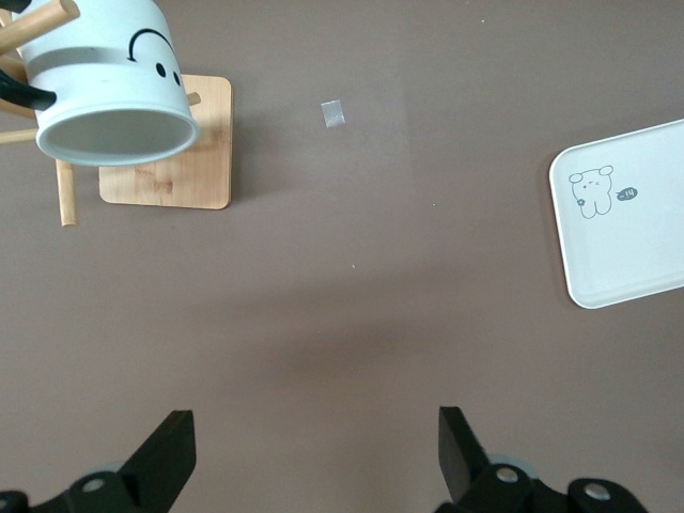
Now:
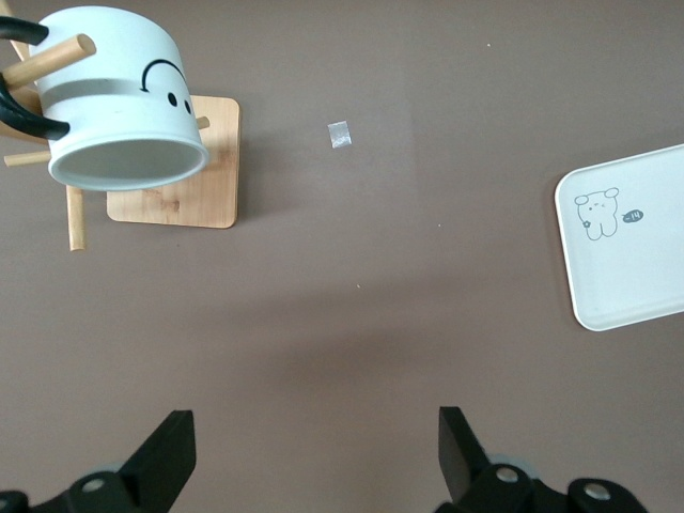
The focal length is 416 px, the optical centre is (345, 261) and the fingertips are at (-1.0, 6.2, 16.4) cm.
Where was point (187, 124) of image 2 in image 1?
[177, 95]
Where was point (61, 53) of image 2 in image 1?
[44, 17]
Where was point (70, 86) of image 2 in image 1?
[55, 54]
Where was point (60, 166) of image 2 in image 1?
[47, 138]
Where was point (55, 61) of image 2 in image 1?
[37, 25]
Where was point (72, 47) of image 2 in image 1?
[54, 10]
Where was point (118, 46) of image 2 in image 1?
[103, 13]
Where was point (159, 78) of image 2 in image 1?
[147, 47]
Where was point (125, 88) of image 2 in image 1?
[112, 56]
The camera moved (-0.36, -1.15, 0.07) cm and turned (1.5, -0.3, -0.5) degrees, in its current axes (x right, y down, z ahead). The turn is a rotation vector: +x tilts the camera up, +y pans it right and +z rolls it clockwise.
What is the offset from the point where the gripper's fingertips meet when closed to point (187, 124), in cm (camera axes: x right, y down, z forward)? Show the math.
Match in image 1: (177, 95)
Lens distortion: small
Without the rotation = (177, 95) rotated by (-1.5, 0.3, 0.5) degrees = (183, 106)
Parallax in y = 106 - 124 = -18 px
Pixels from centre = 106 - 261 = -155 px
Depth = (focal length * move down - pixels from centre * move ahead) / parallax = (416 * (-1.15) - (-155) * 0.07) / (-18) = (-478.4 - (-10.85)) / (-18) = -467.55 / (-18) = 26.0 cm
Right of the camera = (x - centre x) * depth / focal length = (187 - 345) * 26.0 / 416 = -9.9 cm
Down from the camera = (y - centre y) * depth / focal length = (124 - 261) * 26.0 / 416 = -8.6 cm
Offset = (right, down, depth) - fingertips = (-9.9, -8.6, 26.0) - (-1.0, 6.2, 16.4) = (-8.9, -14.8, 9.6) cm
Would closing now pinch that exact spot? no
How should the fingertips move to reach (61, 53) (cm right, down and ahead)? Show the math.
Match in image 1: (44, 17)
Lens distortion: small
Without the rotation = (44, 17) rotated by (-1.5, 0.3, 0.5) degrees = (54, 30)
Parallax in y = 30 - 53 = -23 px
Pixels from centre = 30 - 261 = -231 px
Depth = (focal length * move down - pixels from centre * move ahead) / parallax = (416 * (-1.15) - (-231) * 0.07) / (-23) = (-478.4 - (-16.17)) / (-23) = -462.23 / (-23) = 20.1 cm
Right of the camera ~ -13.9 cm
Down from the camera ~ -10.1 cm
Offset = (right, down, depth) - fingertips = (-13.9, -10.1, 20.1) - (-1.0, 6.2, 16.4) = (-12.9, -16.3, 3.7) cm
Would closing now pinch that exact spot? no
